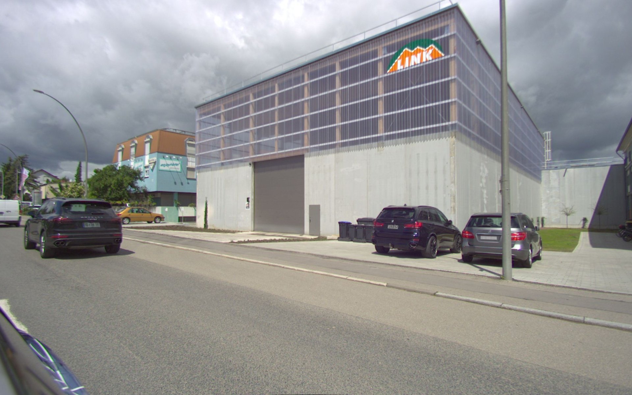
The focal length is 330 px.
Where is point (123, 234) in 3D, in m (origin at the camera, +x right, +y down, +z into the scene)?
(-5.18, 1.03, 9.08)

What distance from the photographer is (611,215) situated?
4176 centimetres

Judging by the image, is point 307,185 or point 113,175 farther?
point 113,175

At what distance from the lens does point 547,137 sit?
49333mm

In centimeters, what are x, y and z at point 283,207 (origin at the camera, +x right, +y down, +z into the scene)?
(-220, 91, 2657)

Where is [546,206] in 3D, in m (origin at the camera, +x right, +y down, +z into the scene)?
(33.07, 1.45, 46.04)

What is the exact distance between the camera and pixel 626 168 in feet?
135

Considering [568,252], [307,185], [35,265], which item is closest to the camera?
[35,265]

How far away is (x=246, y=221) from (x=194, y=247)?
55.9 feet

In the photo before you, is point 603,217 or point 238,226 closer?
point 238,226

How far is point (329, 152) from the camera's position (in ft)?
76.2

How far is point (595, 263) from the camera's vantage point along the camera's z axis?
9.68m

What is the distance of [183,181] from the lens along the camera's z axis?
44.0 m

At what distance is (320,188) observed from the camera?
23.7 metres

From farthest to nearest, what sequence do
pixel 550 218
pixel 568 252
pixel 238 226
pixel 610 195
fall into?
pixel 550 218
pixel 610 195
pixel 238 226
pixel 568 252

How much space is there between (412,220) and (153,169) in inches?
1548

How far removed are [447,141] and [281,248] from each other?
38.1ft

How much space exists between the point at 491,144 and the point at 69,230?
24.8 meters

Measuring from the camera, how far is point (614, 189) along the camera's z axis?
1640 inches

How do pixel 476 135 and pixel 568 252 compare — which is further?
pixel 476 135

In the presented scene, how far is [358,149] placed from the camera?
71.2 ft

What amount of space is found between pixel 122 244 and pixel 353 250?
7294 millimetres

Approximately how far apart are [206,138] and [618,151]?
50.0 meters
